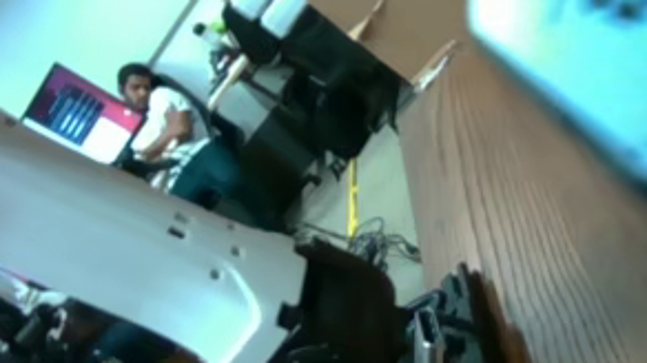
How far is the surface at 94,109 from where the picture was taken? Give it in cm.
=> 323.0
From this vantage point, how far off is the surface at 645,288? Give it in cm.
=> 39.3
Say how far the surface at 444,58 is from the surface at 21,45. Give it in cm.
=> 414.4
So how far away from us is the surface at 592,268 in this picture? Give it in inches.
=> 17.4
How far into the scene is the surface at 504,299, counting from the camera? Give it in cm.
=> 50.9
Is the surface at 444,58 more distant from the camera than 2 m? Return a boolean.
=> False
